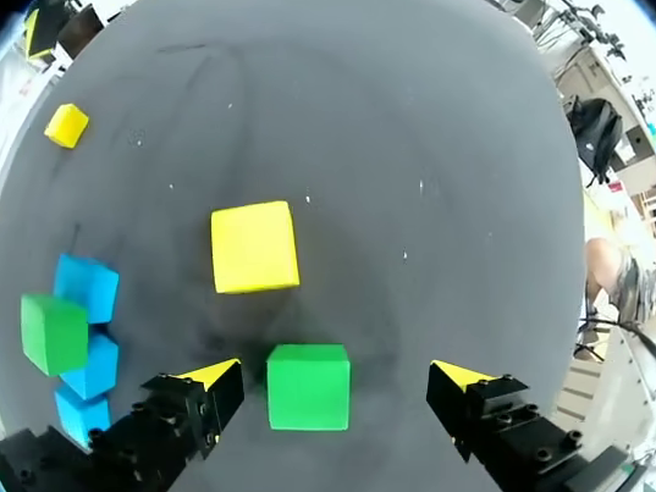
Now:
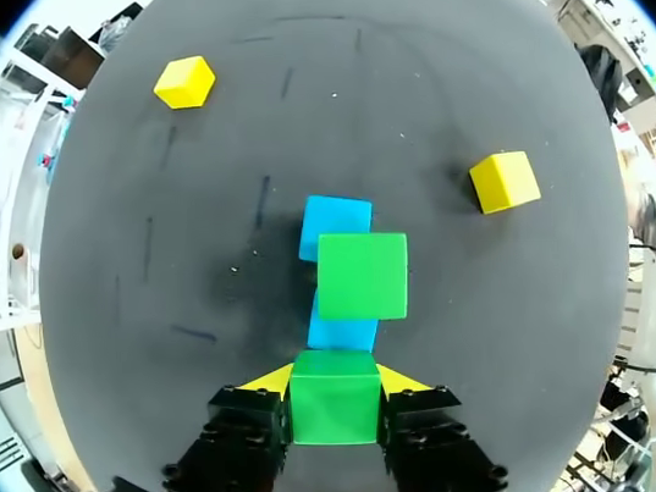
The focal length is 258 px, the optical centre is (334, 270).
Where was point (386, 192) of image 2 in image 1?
[139, 253]
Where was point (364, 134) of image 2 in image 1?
[142, 187]
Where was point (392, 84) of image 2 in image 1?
[195, 122]
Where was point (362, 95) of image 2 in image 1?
[160, 140]
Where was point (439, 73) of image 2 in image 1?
[263, 98]
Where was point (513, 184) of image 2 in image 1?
[232, 260]
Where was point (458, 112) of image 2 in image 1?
[258, 148]
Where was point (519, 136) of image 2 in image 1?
[361, 174]
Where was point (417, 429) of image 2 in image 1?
on the gripper
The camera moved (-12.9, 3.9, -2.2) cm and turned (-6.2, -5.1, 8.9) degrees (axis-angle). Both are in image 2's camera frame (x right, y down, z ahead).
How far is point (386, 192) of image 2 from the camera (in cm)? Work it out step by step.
In image 1: (139, 253)
Lens distortion: too large to triangulate
Estimated depth ≈ 14.3 cm
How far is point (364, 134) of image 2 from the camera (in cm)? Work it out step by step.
In image 1: (142, 187)
Lens distortion: too large to triangulate
Estimated depth ≈ 14.3 cm
